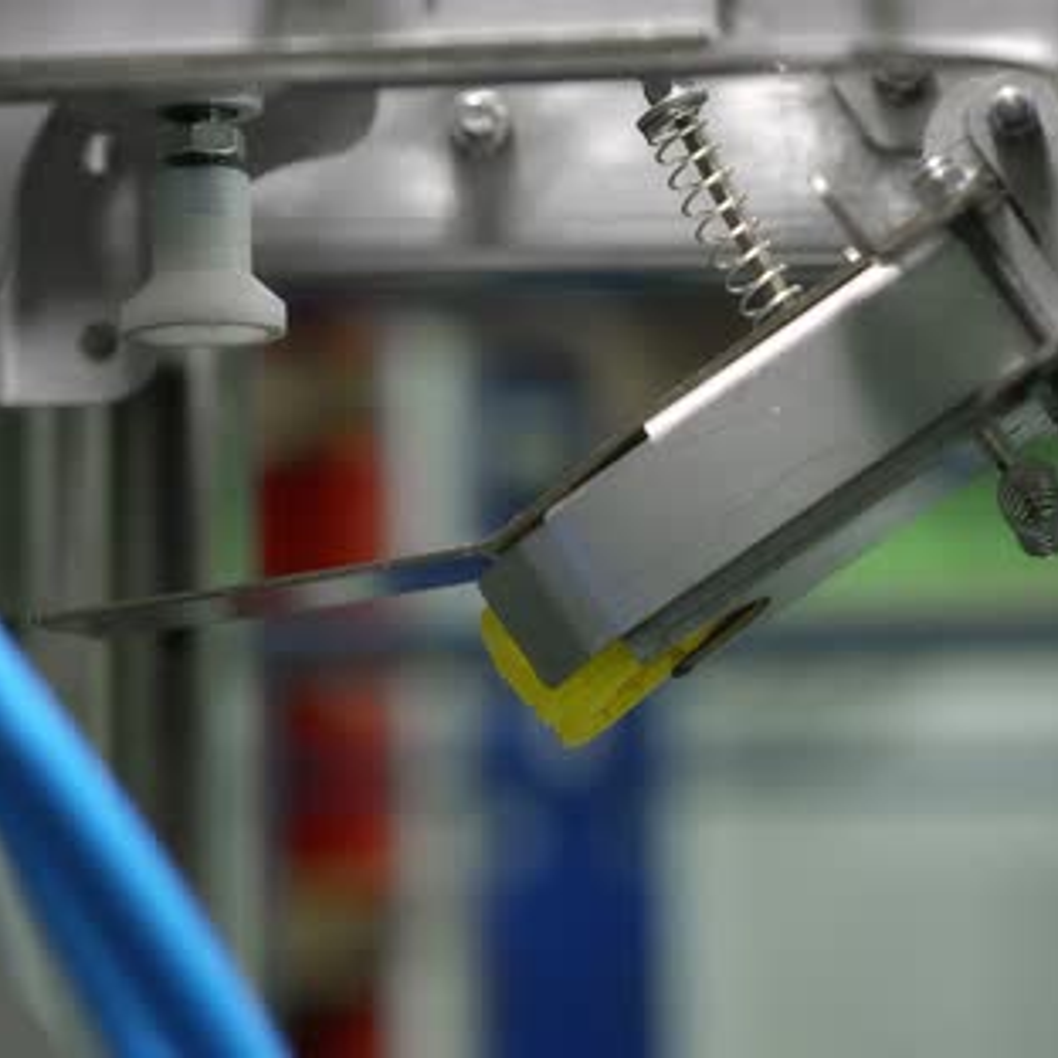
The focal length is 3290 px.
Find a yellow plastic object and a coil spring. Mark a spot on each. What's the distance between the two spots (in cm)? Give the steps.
Yellow plastic object: pixel (595, 676), depth ≈ 64.0 cm
Coil spring: pixel (713, 201), depth ≈ 66.8 cm
Gap across the image ≈ 9.9 cm
Depth gap = 66.8 - 64.0 = 2.8 cm
Distance = √(gap across the image² + depth gap²) = √(9.9² + 2.8²) = 10.3 cm
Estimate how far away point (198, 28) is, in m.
0.651
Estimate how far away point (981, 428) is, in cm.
61.1
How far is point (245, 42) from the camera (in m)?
0.650
